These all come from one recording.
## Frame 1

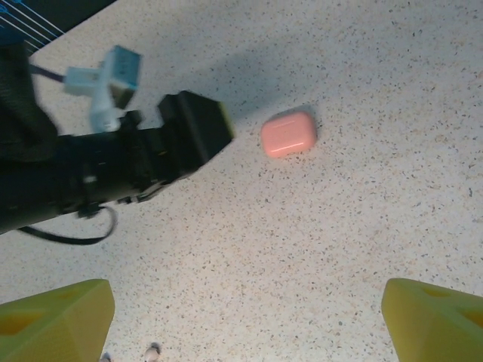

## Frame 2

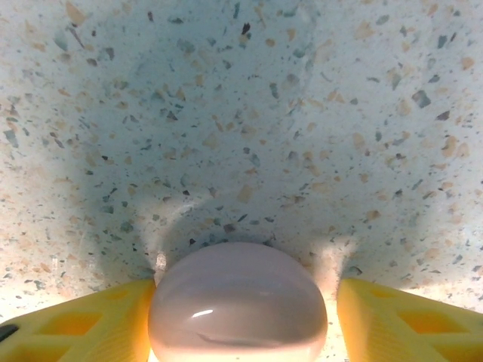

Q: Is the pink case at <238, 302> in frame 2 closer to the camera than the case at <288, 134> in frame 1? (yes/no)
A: yes
